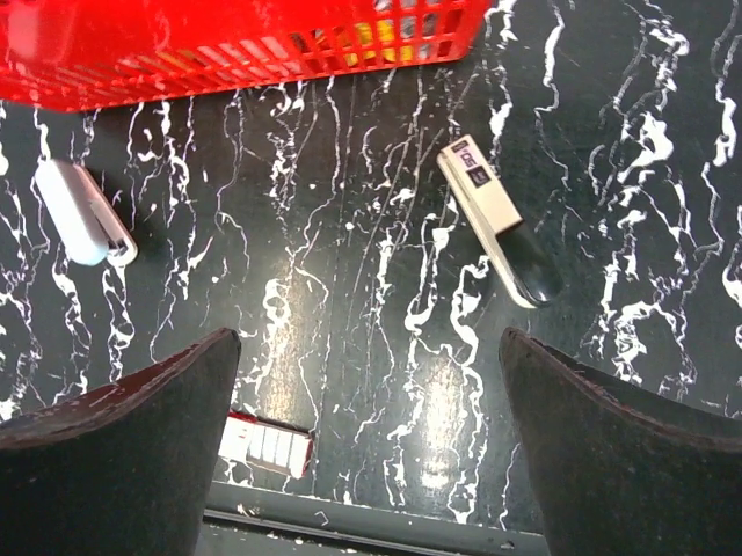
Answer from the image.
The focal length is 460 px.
What is the projected distance from the fingertips to the stapler located at [526, 269] along the approach direction? Round it.
14 centimeters more.

I'm aiming for the stapler located at [526, 269]: left or right from here?
Right.

